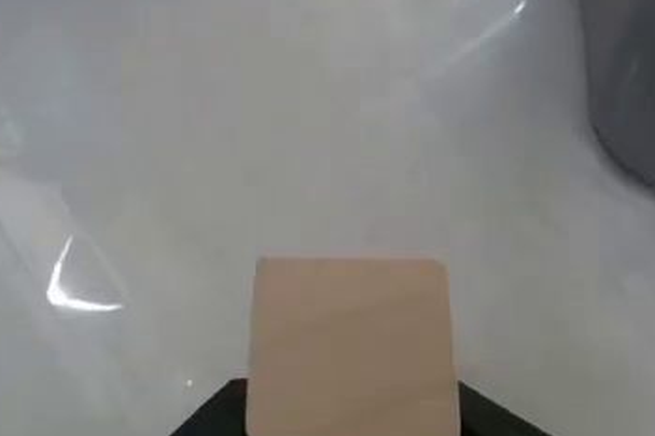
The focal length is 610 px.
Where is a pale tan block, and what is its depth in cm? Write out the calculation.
Location: (351, 388)
Edge pixels: (250, 367), (452, 367)
Size in the image = 452 - 250 = 202 px
Actual size ≈ 2.8 cm
Distance from the camera = focal length · actual size / size in the image = 610 · 2.8 / 202 = 8.5 cm
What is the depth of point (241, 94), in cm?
16.3
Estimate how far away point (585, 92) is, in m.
0.149
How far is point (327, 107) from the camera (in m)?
0.158
